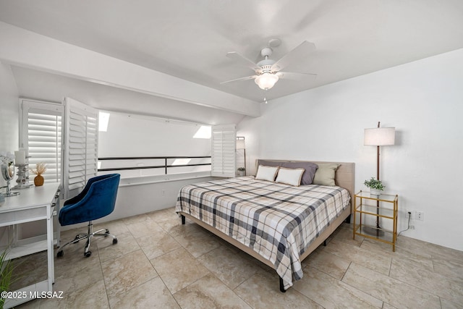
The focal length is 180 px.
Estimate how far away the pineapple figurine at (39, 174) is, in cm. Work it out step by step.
Edges: (37, 163), (41, 185)
True size ≈ 28.6 cm
Size in pixels = √((41 − 37)² + (185 − 163)²) = 22 px
Depth = focal length × true size / size in pixels = 180 × 28.6 / 22 = 234.0 cm
